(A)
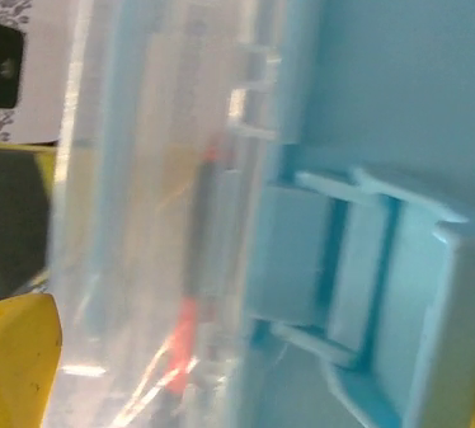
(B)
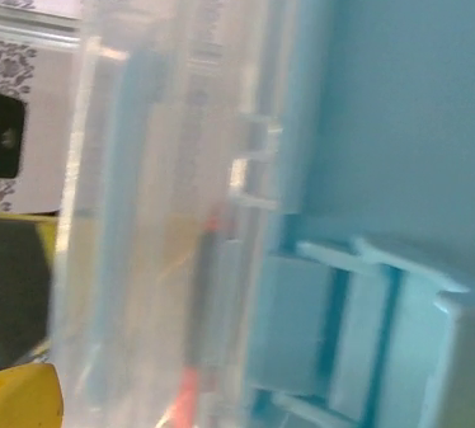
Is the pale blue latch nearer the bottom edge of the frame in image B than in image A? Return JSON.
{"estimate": "yes"}
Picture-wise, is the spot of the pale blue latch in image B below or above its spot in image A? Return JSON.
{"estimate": "below"}
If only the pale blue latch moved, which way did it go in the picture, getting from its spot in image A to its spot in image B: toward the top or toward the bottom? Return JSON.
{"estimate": "toward the bottom"}
